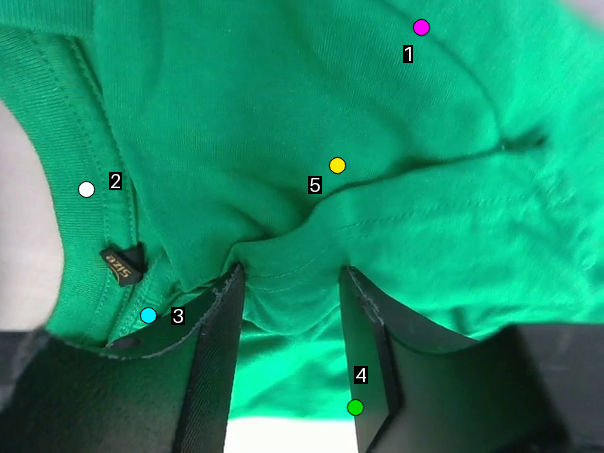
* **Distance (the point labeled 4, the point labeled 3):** 0.091m.
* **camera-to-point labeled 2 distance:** 0.126m.
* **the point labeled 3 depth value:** 0.153m.
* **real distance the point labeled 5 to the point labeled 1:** 0.050m.
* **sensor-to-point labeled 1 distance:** 0.114m.
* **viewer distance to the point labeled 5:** 0.131m.
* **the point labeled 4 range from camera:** 0.117m.
